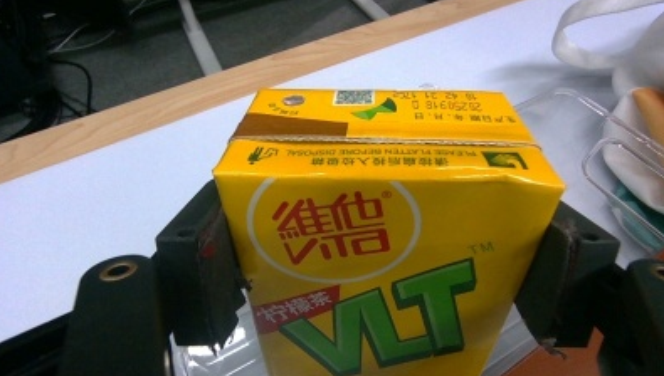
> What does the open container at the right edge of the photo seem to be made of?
Clear plastic
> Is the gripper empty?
No, it's holding something.
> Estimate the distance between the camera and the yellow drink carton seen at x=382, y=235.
7.8 cm
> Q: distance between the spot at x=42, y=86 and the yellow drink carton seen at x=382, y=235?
155.4 cm
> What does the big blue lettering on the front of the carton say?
The big lettering is green rather than blue, and it says VLT.
